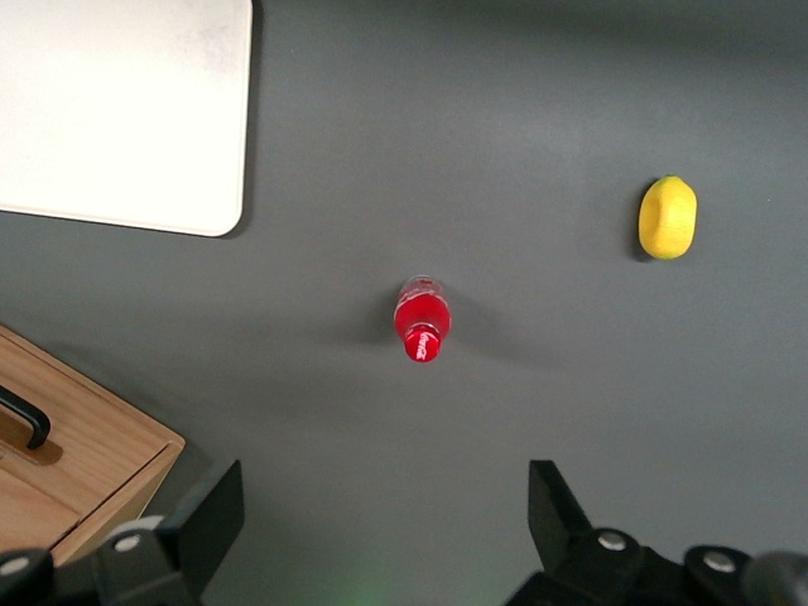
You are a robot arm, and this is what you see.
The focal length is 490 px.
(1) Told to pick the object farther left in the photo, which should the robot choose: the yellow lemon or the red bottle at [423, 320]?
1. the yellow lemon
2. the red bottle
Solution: 2
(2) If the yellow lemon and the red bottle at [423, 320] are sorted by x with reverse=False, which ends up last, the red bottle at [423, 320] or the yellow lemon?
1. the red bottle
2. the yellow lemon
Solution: 2
